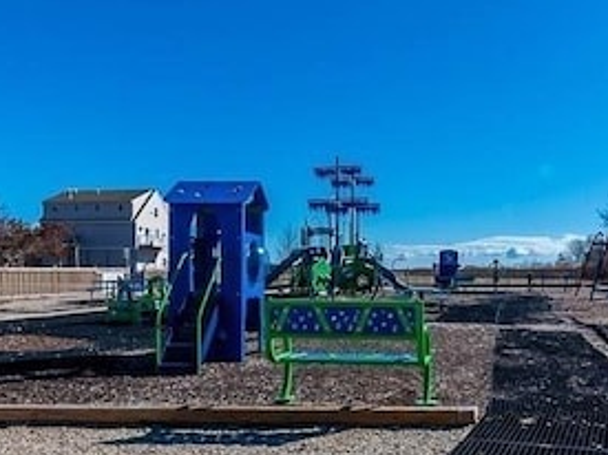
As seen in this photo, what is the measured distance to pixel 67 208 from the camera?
252 ft

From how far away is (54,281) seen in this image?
31940mm

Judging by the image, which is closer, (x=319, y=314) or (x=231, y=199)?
(x=319, y=314)

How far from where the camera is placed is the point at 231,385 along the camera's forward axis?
7356 millimetres

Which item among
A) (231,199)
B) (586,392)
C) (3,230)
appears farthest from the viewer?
(3,230)

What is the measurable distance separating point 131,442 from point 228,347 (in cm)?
401

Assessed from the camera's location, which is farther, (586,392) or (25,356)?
(25,356)

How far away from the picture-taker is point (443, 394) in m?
6.49

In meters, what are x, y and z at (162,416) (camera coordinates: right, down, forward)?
(-1.04, 1.46, 5.76)

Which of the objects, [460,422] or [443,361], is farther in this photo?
[443,361]

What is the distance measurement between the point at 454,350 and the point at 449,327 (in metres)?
3.45

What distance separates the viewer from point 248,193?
9.46 metres

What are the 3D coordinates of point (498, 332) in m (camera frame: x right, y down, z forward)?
(3.38, 1.84, 12.01)

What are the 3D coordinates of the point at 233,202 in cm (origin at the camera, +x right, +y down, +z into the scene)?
(-80, -29, 921)

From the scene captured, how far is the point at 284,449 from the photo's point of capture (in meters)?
4.83

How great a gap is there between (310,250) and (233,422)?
12.4 metres

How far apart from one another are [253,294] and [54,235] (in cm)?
5095

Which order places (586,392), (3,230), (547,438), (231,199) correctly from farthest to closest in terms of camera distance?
1. (3,230)
2. (231,199)
3. (586,392)
4. (547,438)

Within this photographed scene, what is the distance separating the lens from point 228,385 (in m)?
7.36

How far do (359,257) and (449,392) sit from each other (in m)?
16.1

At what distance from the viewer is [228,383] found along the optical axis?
7.49 metres

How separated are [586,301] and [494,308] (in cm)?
549

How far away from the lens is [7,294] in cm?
2844
